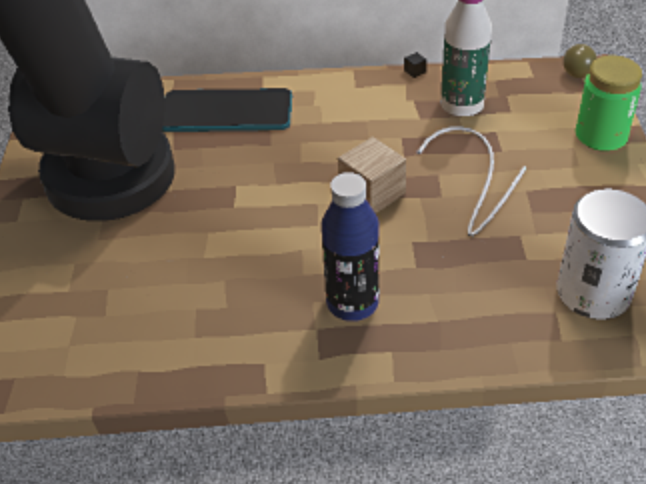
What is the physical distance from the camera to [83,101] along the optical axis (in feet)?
2.825

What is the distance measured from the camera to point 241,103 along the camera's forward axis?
1076mm

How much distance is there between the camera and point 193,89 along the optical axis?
1114 millimetres

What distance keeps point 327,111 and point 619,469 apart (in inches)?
35.06

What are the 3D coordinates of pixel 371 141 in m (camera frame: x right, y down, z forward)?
(0.053, -0.110, 0.947)

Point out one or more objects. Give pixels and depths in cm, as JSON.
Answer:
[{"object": "bottle", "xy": [467, 53], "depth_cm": 98.7}, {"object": "cube", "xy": [377, 171], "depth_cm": 91.3}, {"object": "jar", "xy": [609, 103], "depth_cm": 94.2}]

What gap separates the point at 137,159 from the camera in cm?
92.0

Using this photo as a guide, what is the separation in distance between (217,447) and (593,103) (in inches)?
38.11

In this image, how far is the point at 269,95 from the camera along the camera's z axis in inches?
42.73

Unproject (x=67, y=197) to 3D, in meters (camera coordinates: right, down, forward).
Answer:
(-0.268, -0.048, 0.936)

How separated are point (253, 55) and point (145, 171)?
0.490 meters

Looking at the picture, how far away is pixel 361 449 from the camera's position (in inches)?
62.18

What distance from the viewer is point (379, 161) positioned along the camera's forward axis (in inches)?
36.38

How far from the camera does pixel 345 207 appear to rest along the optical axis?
2.453 feet
